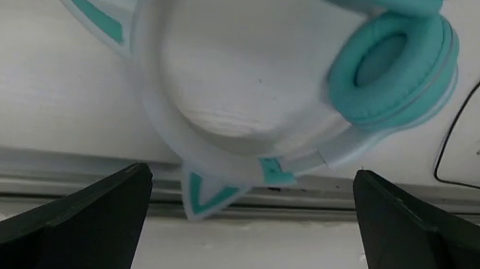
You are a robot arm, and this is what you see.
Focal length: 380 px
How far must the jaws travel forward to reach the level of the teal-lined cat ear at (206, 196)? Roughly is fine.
5 cm
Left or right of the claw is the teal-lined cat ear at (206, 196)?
Left
